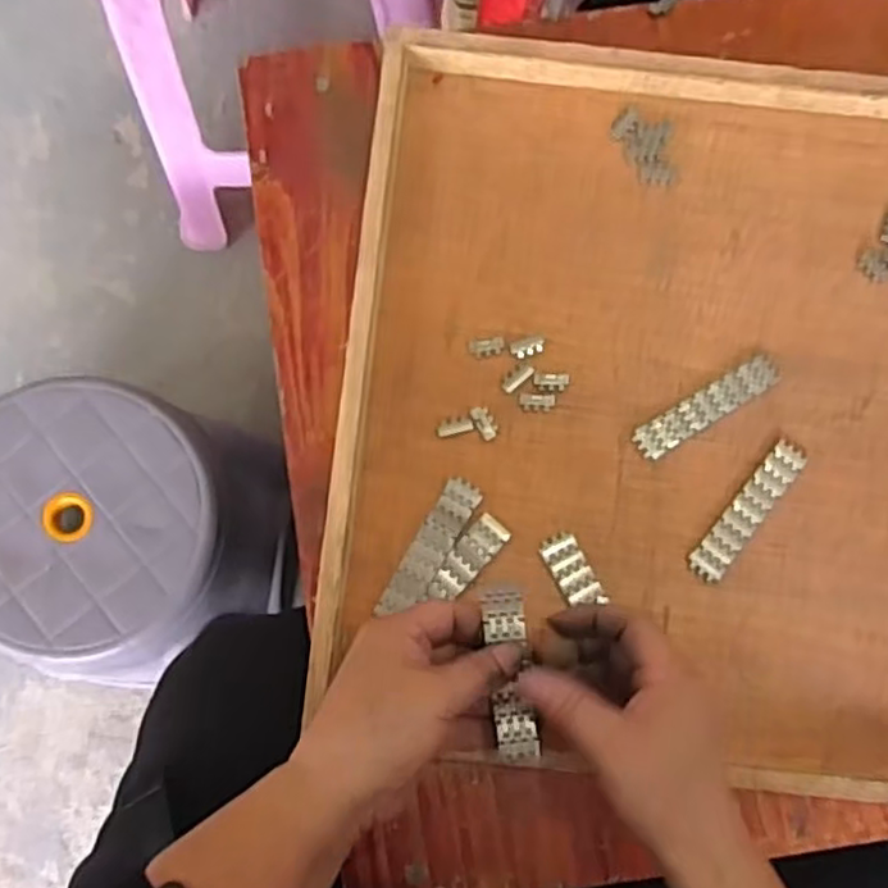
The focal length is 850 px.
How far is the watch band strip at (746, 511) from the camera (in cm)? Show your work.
Opposite edges: (797, 445), (697, 578)
Real size ≈ 9.1 cm
Size in pixels = √((797 - 697)² + (578 - 445)²) = 166 px
Depth = focal length · real size / size in pixels = 850 · 9.1 / 166 = 46.6 cm
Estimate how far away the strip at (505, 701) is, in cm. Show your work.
Opposite edges: (498, 589), (520, 761)
Real size ≈ 8.2 cm
Size in pixels = √((520 - 498)² + (761 - 589)²) = 173 px
Depth = focal length · real size / size in pixels = 850 · 8.2 / 173 = 40.3 cm
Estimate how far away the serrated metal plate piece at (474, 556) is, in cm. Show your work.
Opposite edges: (499, 521), (431, 598)
Real size ≈ 5.6 cm
Size in pixels = √((499 - 431)² + (598 - 521)²) = 103 px
Depth = focal length · real size / size in pixels = 850 · 5.6 / 103 = 46.2 cm
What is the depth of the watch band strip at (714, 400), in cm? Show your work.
Opposite edges: (637, 450), (774, 364)
Real size ≈ 9.1 cm
Size in pixels = √((774 - 637)² + (450 - 364)²) = 162 px
Depth = focal length · real size / size in pixels = 850 · 9.1 / 162 = 47.7 cm
